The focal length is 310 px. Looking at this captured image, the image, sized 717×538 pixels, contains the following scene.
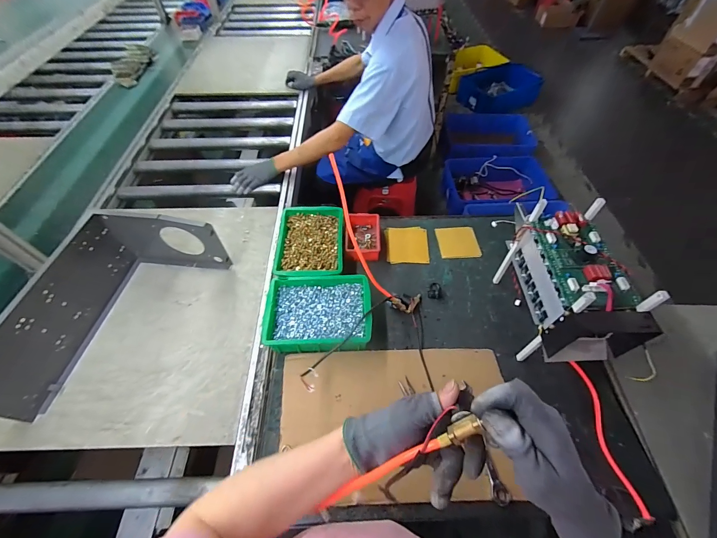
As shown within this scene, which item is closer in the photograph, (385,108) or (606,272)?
(606,272)

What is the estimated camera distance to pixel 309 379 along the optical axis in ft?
2.23

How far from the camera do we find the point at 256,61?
1700 mm

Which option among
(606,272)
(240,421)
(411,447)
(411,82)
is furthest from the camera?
(411,82)

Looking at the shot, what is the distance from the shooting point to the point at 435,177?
2.02m

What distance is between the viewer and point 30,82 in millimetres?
1477

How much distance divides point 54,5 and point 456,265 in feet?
5.95

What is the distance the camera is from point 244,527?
1.024 feet

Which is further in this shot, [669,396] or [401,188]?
[401,188]

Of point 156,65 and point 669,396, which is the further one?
point 156,65

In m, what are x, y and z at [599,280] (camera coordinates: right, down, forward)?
(0.414, 0.020, 0.533)

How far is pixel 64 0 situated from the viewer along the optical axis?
1.21 m

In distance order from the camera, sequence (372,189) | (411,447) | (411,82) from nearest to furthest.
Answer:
(411,447), (411,82), (372,189)

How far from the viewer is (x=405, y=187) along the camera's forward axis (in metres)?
1.44

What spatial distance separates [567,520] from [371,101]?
3.463 ft

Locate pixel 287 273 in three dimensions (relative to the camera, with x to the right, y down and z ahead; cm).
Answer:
(-18.3, 1.3, 80.1)

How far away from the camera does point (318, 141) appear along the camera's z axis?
3.471 feet

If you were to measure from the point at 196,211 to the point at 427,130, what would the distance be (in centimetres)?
91.7

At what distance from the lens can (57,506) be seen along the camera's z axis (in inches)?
23.34

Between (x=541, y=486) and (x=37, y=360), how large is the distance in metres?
0.92

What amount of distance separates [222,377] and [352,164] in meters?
0.97

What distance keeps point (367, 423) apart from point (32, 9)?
1.90 m

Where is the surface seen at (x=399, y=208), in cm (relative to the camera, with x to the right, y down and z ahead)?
(19.9, -29.1, 150.0)
